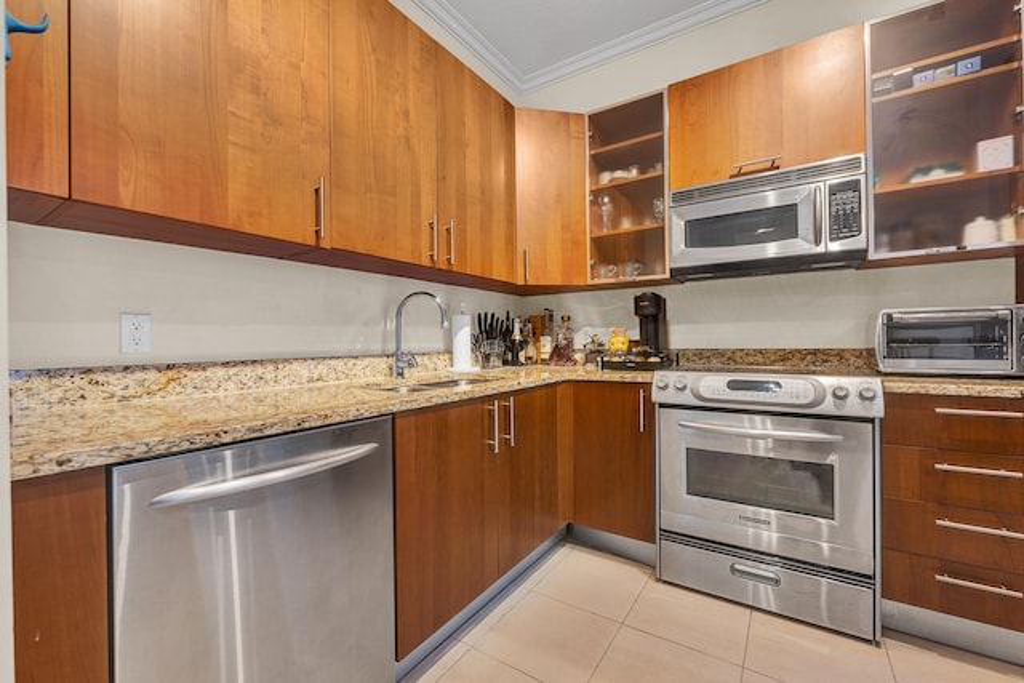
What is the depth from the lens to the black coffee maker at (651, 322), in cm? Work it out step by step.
Edges: (650, 291), (654, 353)
Actual size parallel to the image plane ≈ 35.5 cm
Size in the image = √((654 − 650)² + (353 − 291)²) = 62 px
Focal length ≈ 410 px
Depth = focal length × actual size / size in the image = 410 × 35.5 / 62 = 234.8 cm
